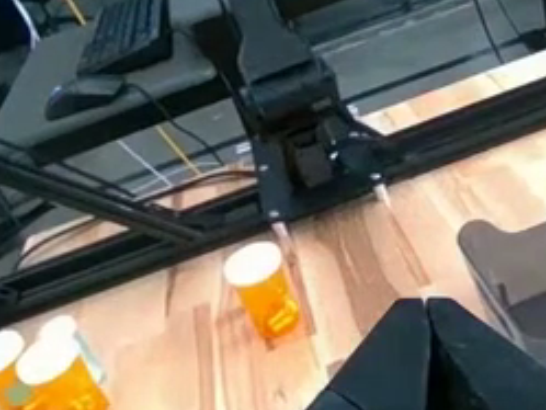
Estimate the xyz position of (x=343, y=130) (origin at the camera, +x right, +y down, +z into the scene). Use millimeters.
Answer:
(75, -78, 741)

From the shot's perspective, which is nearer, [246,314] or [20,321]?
[246,314]

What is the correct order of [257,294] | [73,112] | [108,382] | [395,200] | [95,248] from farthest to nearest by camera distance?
[73,112], [95,248], [395,200], [108,382], [257,294]

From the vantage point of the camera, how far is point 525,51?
2.703 m

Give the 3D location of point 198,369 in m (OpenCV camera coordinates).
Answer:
(-0.056, 0.130, 0.575)

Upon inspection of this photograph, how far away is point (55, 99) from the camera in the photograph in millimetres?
1035

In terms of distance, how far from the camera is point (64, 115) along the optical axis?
40.76 inches

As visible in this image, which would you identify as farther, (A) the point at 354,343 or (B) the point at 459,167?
(B) the point at 459,167

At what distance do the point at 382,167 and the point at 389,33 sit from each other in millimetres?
2856

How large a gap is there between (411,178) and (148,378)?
0.313 m

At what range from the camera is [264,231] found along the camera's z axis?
715 millimetres

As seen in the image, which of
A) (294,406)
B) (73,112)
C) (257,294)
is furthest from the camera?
(73,112)

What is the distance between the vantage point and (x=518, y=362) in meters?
0.078

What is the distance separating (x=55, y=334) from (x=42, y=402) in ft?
0.208

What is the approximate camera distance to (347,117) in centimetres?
74.9

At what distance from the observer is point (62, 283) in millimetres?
742

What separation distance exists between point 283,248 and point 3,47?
3311 millimetres

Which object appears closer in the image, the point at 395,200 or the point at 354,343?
the point at 354,343

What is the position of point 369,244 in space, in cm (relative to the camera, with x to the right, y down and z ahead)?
(8.9, 3.5, 63.8)

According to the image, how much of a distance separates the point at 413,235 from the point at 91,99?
0.568 meters

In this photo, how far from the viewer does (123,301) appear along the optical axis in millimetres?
702

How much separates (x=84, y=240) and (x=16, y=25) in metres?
3.086

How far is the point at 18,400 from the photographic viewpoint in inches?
22.91
